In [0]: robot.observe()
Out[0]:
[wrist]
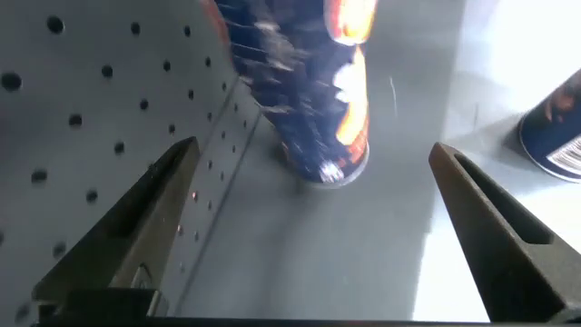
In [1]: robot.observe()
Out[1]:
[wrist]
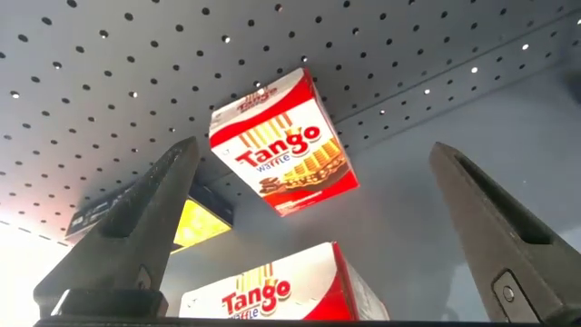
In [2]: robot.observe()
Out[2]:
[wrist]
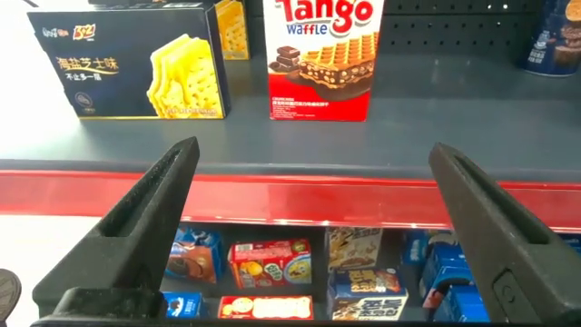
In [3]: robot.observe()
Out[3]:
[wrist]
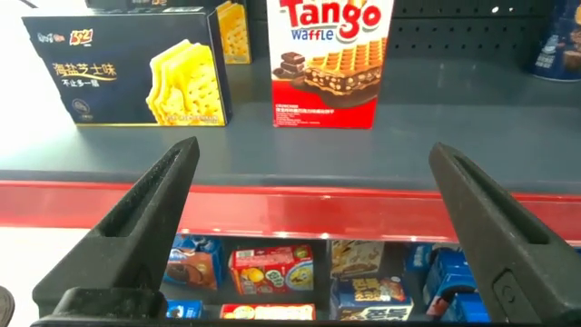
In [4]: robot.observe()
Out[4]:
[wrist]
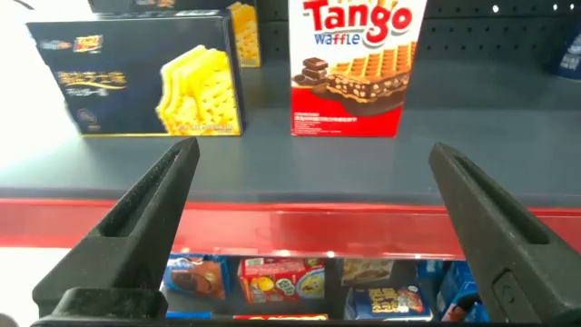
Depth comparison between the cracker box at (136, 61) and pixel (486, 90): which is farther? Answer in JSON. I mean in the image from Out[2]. {"result": "pixel (486, 90)"}
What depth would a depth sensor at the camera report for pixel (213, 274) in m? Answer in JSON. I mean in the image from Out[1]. {"result_m": 0.347}
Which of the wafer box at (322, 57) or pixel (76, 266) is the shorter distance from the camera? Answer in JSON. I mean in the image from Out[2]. {"result": "pixel (76, 266)"}
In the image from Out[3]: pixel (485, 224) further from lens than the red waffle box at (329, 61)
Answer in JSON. {"result": false}
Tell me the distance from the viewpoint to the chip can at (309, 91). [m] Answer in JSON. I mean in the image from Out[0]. {"result_m": 0.125}
